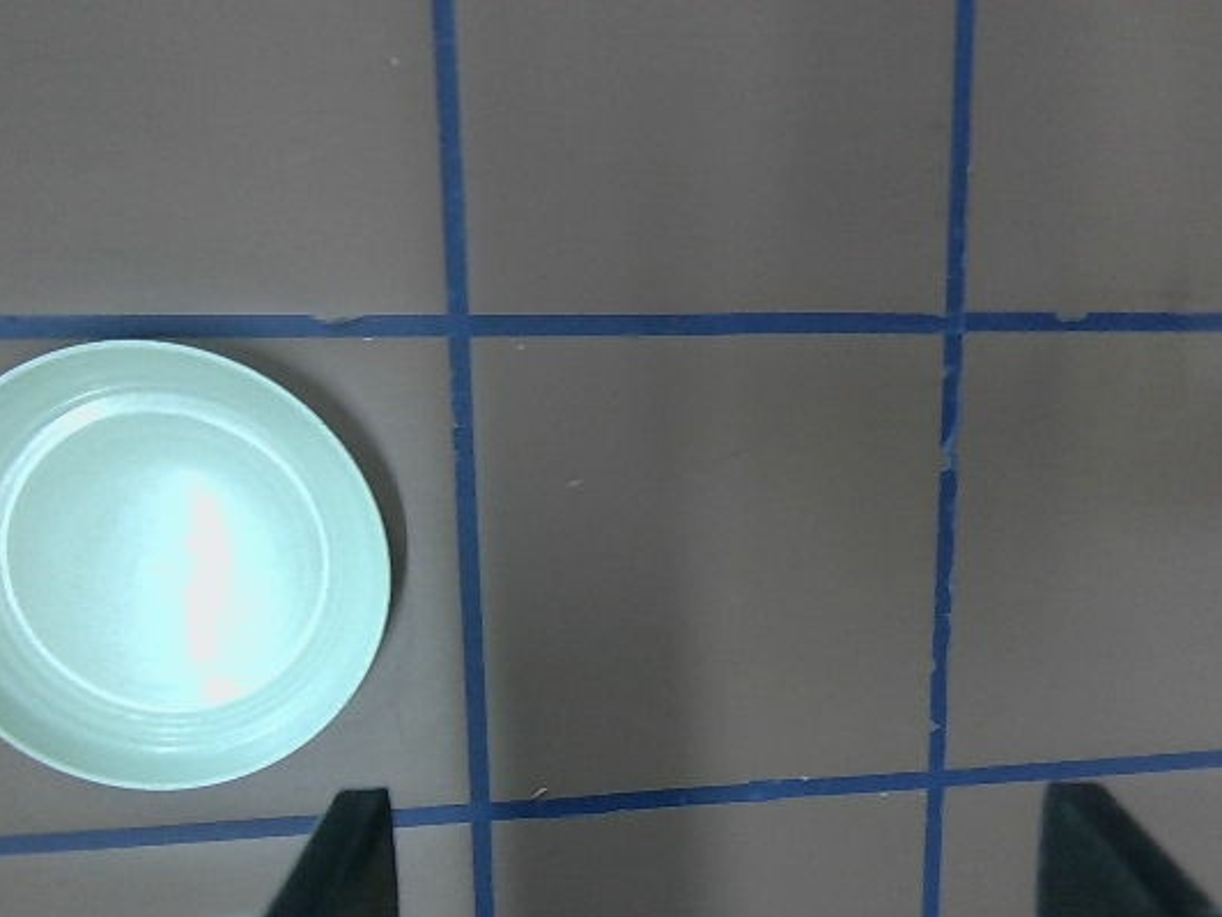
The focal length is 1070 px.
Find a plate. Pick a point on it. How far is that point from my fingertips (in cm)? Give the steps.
Where the fingertips would meet: at (715, 810), depth ≈ 15.9 cm
Plate: at (148, 557), depth ≈ 47.8 cm
Forward = object depth - fingertip depth = 47.8 - 15.9 = 31.9 cm
Right of the fingertips ≈ -23.0 cm
Down from the fingertips ≈ -3.5 cm
Total distance = √(forward² + right² + down²) = √(31.9² + (-23.0)² + (-3.5)²) = 39.5 cm
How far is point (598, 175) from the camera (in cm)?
48.9
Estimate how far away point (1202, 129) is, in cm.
53.3
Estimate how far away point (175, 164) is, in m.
0.460
